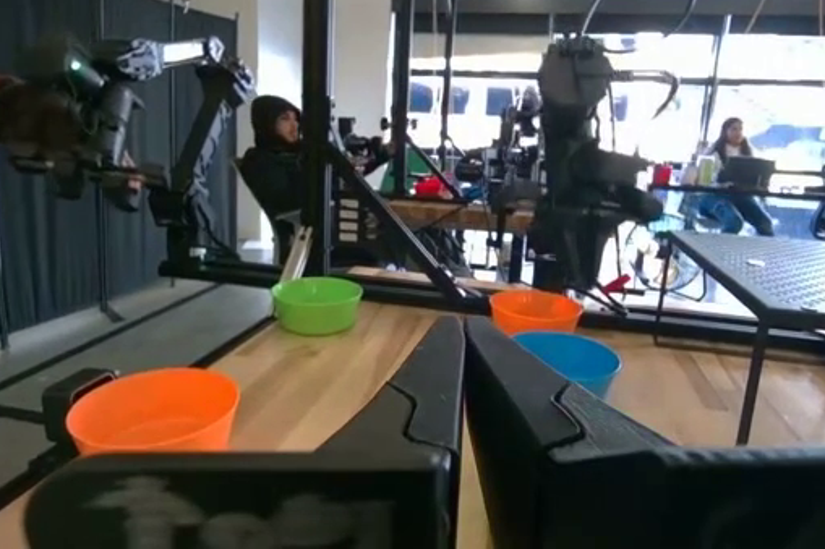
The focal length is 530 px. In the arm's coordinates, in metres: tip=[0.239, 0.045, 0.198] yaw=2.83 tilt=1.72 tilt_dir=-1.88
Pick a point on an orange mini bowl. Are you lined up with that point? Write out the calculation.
Orange mini bowl: at (161, 410)
Where the gripper would land, going straight down: below the image
Offset right in the image ≈ -0.228 m
Offset up in the image ≈ 0.298 m
Image right, in the arm's axes = (cos(yaw), sin(yaw)) = (cos(2.83), sin(2.83)) = (-0.952, 0.307)
Image up, in the arm's axes = (-sin(yaw), cos(yaw)) = (-0.307, -0.952)
Move = offset right × image right + offset up × image up = -0.228 × (-0.952, 0.307) + 0.298 × (-0.307, -0.952) = (0.126, -0.354) m
New position = tip + move = (0.239, 0.045) + (0.126, -0.354) = (0.365, -0.309) m
Distance to move = √(0.126² + (-0.354)²) = 0.376 m
Lined up (within 0.02 m)? 0.376 ≥ 0.02, so no
